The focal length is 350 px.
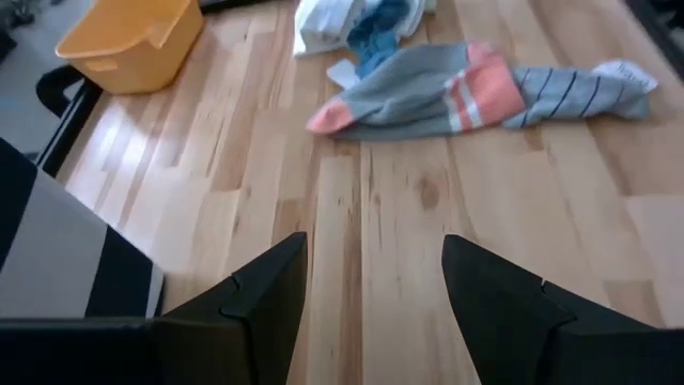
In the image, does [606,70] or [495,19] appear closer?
[606,70]

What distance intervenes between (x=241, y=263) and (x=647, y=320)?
1.097 feet

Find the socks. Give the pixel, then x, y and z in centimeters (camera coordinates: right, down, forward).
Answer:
(417, 97), at (7.9, -10.6, 37.6)

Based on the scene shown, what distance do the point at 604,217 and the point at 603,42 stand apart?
254 mm

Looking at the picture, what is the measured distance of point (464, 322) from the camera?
0.294 ft

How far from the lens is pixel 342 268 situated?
31.5 centimetres

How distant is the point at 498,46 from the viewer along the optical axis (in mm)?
446

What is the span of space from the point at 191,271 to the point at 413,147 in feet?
0.86

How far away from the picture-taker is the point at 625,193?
0.31 metres

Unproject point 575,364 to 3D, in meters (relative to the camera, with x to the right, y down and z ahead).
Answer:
(0.036, 0.027, 0.054)

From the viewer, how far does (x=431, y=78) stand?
407 millimetres

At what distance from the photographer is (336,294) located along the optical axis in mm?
303

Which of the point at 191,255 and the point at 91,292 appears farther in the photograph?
the point at 191,255

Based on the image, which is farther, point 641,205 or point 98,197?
point 98,197

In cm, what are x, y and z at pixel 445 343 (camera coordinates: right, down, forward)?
(7.7, 11.4, 26.5)

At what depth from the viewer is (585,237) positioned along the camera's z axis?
290 millimetres

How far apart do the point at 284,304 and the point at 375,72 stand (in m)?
0.38

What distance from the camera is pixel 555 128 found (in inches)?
14.09
